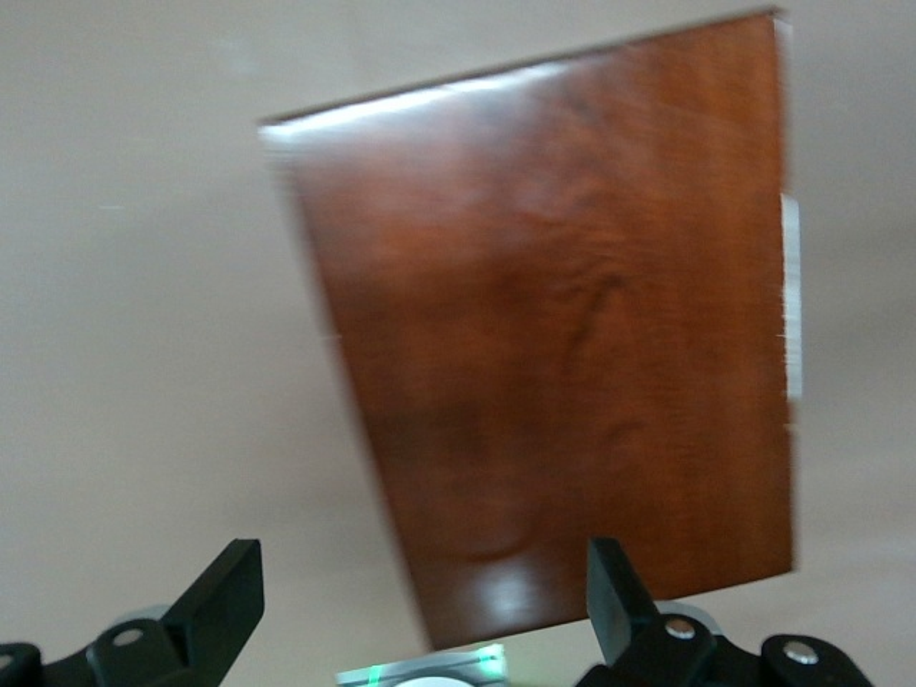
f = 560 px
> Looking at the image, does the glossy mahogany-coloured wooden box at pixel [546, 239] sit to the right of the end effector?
Yes.
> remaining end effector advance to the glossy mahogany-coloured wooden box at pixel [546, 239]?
About 13.8 cm.
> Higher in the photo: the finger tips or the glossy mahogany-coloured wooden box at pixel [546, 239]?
The glossy mahogany-coloured wooden box at pixel [546, 239].
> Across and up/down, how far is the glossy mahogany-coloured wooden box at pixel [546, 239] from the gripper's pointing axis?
Right by 5.4 cm and up by 10.8 cm.
